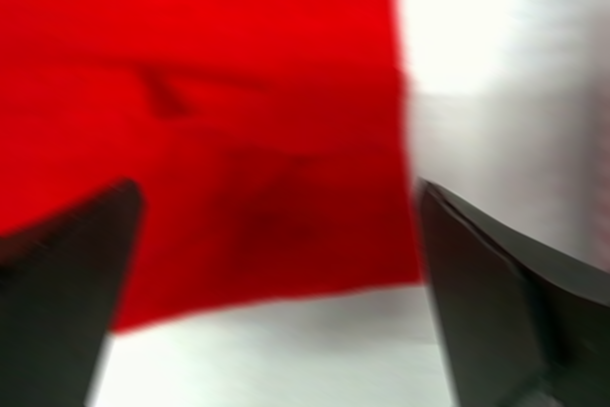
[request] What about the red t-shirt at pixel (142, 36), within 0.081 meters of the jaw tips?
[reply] no
